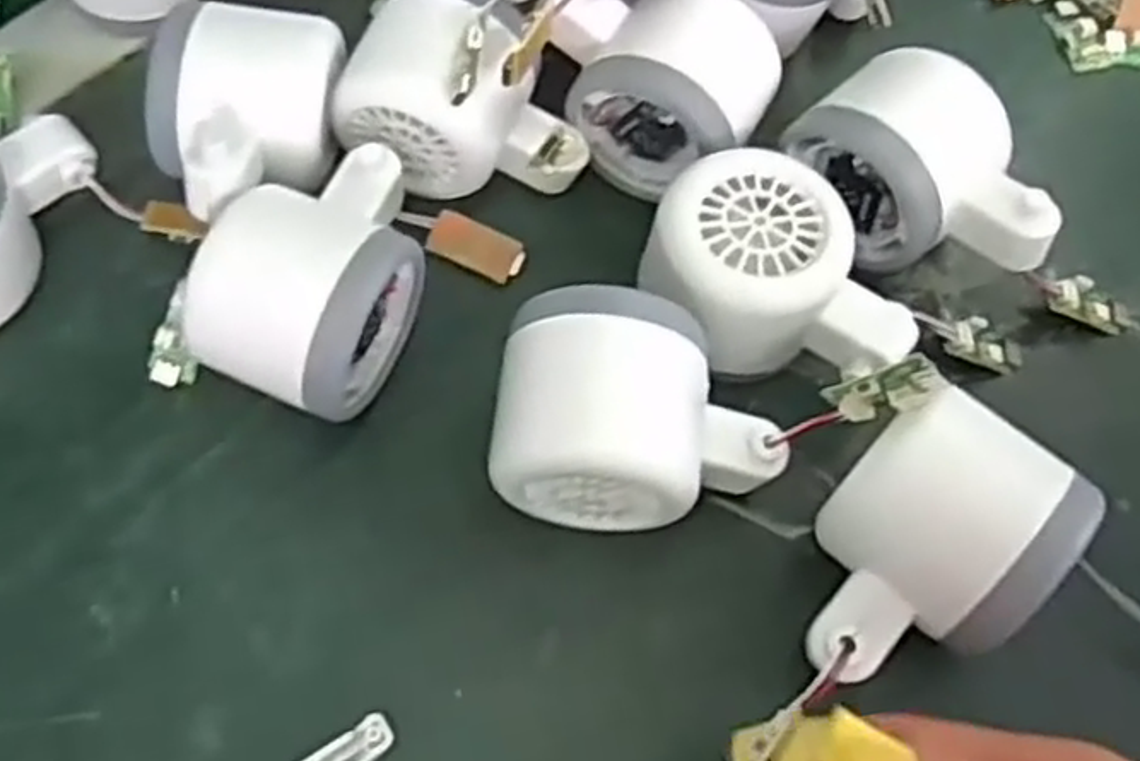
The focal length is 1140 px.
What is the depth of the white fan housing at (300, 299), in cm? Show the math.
Endpoints: (349, 151), (349, 421)
True size: about 8.2 cm
Size in pixels = 421 - 151 = 270 px
Depth = focal length * true size / size in pixels = 1140 * 8.2 / 270 = 34.6 cm
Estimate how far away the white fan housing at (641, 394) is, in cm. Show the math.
Endpoints: (487, 453), (790, 453)
True size: about 8.8 cm
Size in pixels = 790 - 487 = 303 px
Depth = focal length * true size / size in pixels = 1140 * 8.8 / 303 = 33.1 cm
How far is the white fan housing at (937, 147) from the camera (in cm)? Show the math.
Endpoints: (887, 50), (1030, 272)
True size: about 8.6 cm
Size in pixels = sqrt((1030 - 887)^2 + (272 - 50)^2) = 264 px
Depth = focal length * true size / size in pixels = 1140 * 8.6 / 264 = 37.1 cm
